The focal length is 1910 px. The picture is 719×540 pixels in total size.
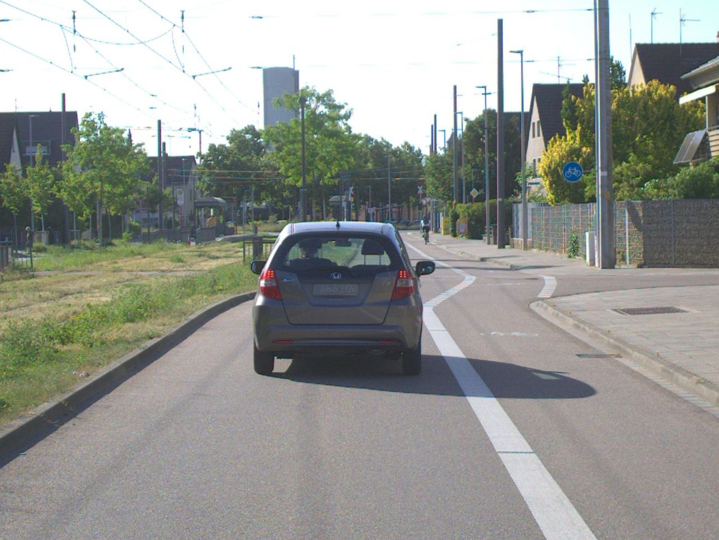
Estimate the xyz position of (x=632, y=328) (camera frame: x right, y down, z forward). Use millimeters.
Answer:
(3591, 759, 25148)

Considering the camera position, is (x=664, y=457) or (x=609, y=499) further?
(x=664, y=457)

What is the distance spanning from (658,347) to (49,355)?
7036mm

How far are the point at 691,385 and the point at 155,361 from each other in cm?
554

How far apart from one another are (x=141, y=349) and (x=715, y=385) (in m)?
6.91

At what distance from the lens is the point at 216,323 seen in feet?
89.5

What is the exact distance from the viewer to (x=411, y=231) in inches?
743

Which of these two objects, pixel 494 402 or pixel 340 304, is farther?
pixel 340 304

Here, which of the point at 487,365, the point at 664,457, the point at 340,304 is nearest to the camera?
the point at 664,457

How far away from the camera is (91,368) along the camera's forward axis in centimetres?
1842

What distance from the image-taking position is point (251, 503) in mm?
10845

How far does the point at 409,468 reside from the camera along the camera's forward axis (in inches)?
481

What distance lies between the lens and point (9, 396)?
551 inches

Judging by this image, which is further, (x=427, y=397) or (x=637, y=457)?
(x=427, y=397)

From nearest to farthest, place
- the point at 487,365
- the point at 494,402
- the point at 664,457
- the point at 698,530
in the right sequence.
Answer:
the point at 698,530, the point at 664,457, the point at 494,402, the point at 487,365

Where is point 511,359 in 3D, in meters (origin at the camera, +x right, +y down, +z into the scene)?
(1.70, 1.00, 21.49)

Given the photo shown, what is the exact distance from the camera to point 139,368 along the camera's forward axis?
1888 centimetres

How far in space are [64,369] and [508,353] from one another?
590 centimetres

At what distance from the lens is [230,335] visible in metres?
25.2

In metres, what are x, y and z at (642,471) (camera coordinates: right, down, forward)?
(1.81, 1.28, 12.20)

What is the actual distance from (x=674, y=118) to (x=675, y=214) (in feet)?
88.9

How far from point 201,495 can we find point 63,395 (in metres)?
4.77

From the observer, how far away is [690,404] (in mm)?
16522
